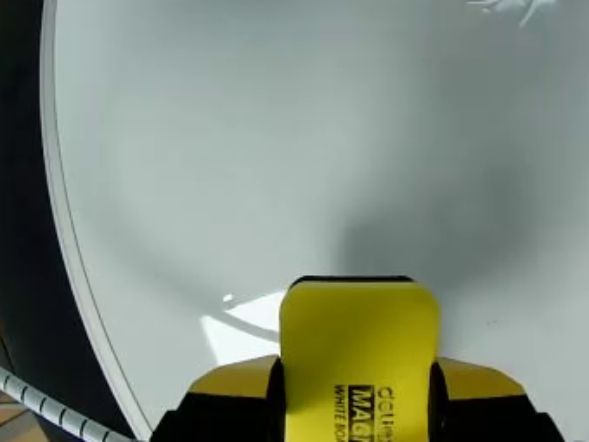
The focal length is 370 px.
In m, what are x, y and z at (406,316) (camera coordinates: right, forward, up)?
(0.030, 0.094, -0.026)

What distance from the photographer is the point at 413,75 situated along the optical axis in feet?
0.569

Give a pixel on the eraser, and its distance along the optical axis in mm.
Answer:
[357, 430], 93 mm

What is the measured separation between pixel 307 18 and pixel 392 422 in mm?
197

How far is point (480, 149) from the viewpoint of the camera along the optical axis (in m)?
0.167

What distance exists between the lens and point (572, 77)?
0.156 m

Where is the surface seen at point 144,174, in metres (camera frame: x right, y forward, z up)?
(-0.088, 0.199, 0.026)

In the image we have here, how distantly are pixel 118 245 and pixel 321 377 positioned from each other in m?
0.157

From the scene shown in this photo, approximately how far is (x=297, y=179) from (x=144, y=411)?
0.176m

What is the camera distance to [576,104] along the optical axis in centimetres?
15.6

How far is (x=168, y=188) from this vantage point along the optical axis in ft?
0.642

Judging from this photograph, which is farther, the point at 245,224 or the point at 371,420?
the point at 245,224

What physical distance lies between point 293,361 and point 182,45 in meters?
0.187

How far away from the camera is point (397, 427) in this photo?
0.298ft

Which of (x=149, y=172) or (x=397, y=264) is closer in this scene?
(x=397, y=264)

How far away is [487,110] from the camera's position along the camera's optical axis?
0.546ft

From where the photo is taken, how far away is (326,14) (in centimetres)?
18.2

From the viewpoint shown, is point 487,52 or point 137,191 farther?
point 137,191
